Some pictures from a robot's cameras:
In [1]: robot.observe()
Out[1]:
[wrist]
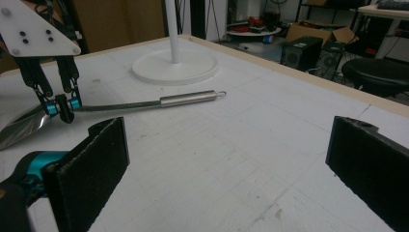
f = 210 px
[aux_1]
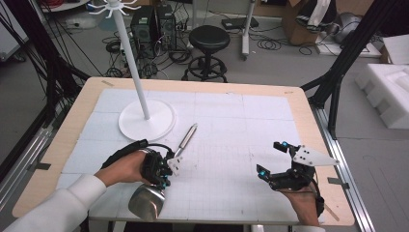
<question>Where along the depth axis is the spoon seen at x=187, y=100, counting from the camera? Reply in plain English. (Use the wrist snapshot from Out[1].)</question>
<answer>The spoon seen at x=187, y=100 has a depth from the camera of 14 inches.</answer>
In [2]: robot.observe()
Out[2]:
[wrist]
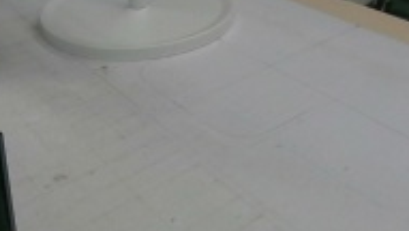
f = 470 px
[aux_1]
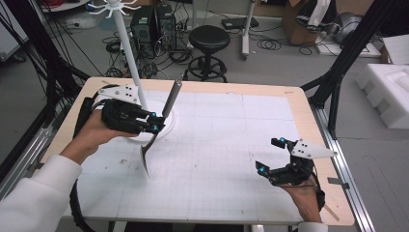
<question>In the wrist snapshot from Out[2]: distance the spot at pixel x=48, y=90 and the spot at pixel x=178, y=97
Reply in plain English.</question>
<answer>The 3D distance between the spot at pixel x=48, y=90 and the spot at pixel x=178, y=97 comes to 4 inches.</answer>
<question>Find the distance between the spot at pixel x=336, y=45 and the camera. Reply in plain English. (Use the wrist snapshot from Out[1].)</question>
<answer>The camera sees the spot at pixel x=336, y=45 at a depth of 61 inches.</answer>
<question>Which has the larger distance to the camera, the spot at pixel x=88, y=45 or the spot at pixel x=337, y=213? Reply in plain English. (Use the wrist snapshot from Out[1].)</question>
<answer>In terms of distance to the camera, between the spot at pixel x=88, y=45 and the spot at pixel x=337, y=213 the larger belongs to the spot at pixel x=88, y=45.</answer>
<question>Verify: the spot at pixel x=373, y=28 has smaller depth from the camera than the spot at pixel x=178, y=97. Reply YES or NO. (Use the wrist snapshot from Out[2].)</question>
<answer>NO</answer>
